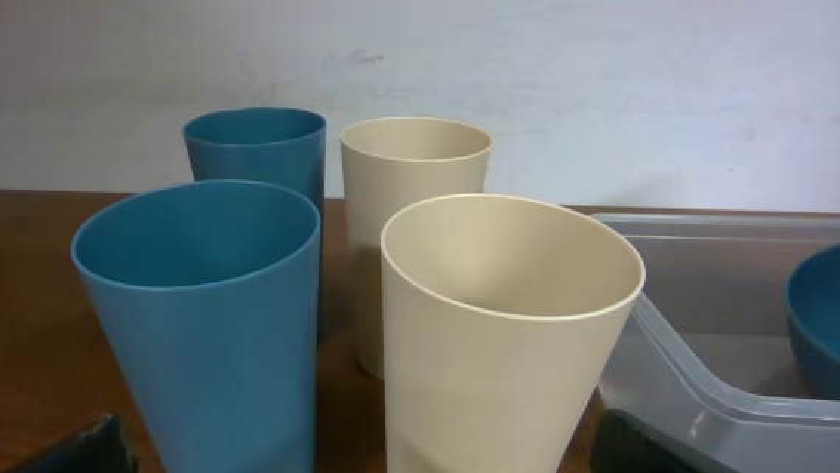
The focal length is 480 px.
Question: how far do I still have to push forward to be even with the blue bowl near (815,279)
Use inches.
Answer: About 8 inches.

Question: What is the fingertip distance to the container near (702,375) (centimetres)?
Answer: About 20 centimetres.

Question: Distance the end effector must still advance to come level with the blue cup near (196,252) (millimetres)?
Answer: About 138 millimetres.

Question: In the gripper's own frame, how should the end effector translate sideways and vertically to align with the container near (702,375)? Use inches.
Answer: Right: 6 inches and down: 3 inches.

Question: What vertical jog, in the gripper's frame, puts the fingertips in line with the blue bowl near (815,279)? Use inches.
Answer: Down: 3 inches.

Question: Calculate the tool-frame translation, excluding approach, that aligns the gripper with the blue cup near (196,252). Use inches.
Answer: Left: 3 inches and down: 1 inch.

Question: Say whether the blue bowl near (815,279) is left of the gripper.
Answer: No.

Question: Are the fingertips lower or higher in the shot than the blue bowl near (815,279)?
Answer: The fingertips are lower in the shot.

